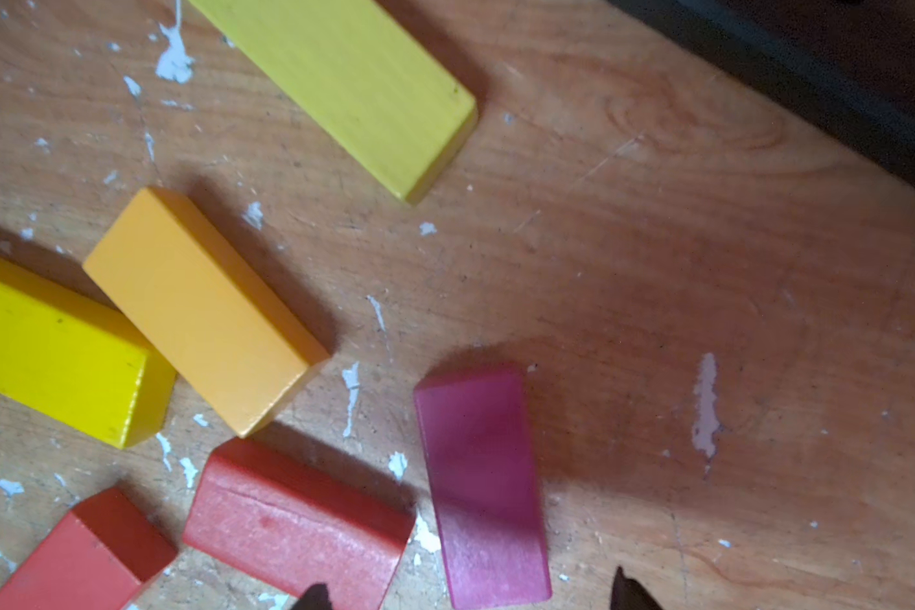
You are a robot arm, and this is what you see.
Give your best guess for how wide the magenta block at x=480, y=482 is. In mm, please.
29 mm

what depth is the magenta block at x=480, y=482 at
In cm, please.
11.5 cm

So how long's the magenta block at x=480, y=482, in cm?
6.2 cm

